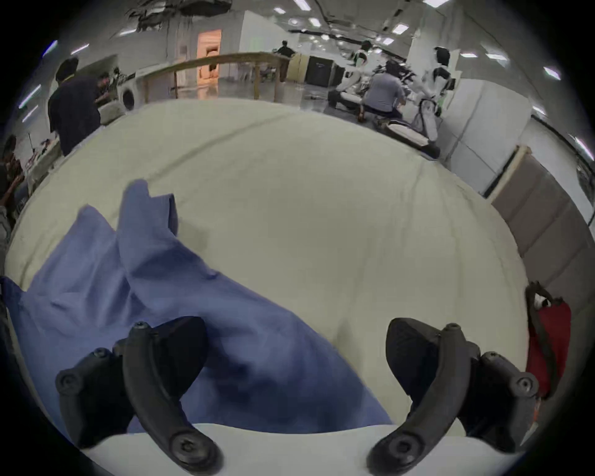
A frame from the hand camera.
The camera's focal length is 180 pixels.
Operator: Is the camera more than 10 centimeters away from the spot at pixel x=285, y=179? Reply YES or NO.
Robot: YES.
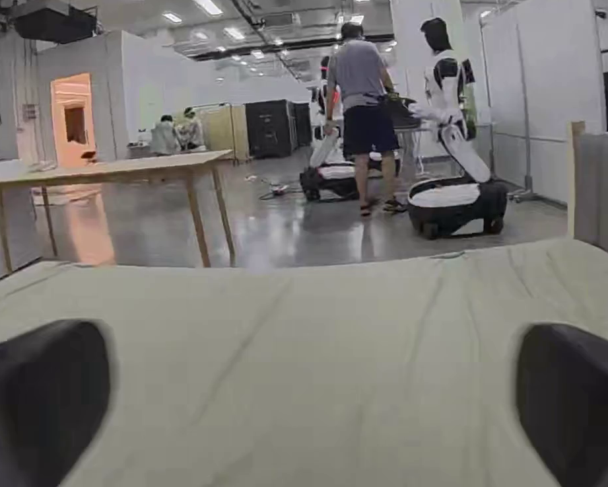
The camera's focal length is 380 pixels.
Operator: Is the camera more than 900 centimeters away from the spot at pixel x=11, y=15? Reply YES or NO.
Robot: NO.
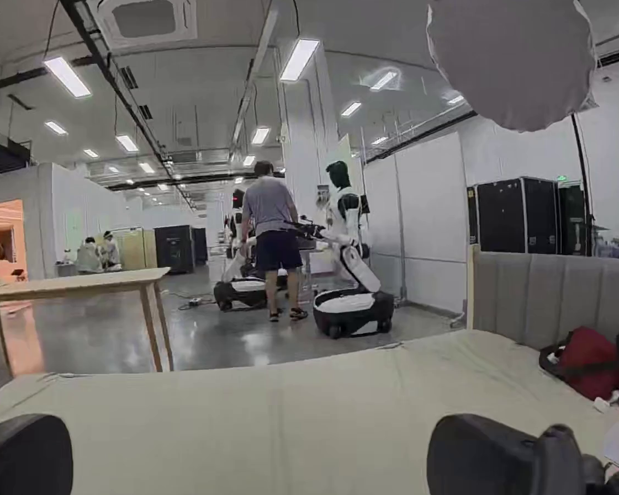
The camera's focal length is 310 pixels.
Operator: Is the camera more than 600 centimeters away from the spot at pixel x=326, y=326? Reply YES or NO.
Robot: NO.
